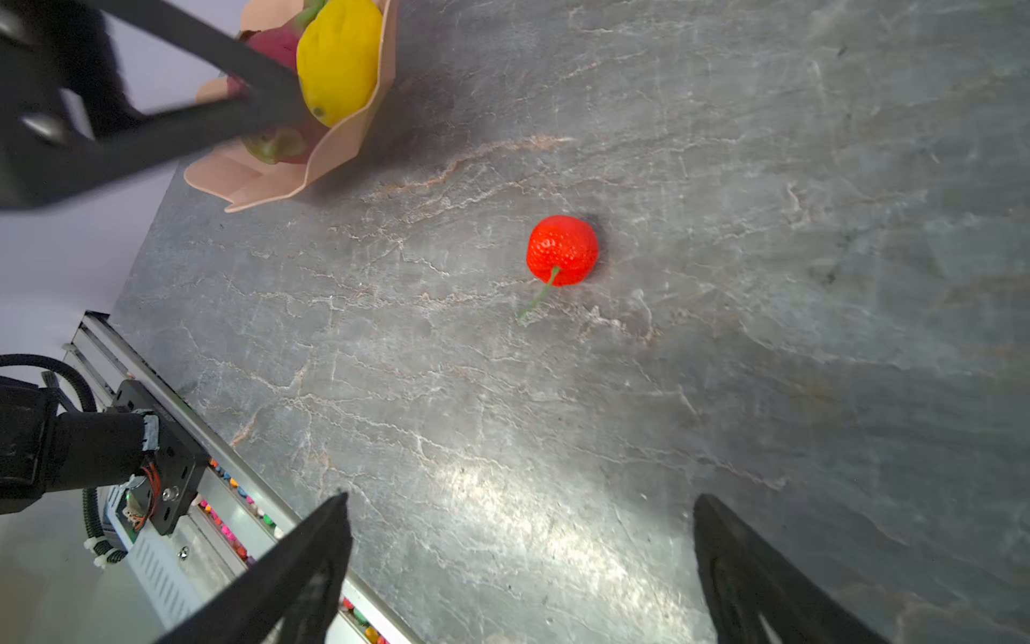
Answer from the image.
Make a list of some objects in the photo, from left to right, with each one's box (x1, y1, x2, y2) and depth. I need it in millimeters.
yellow fruit: [297, 0, 382, 127]; 257 mm
red strawberry: [520, 215, 599, 317]; 193 mm

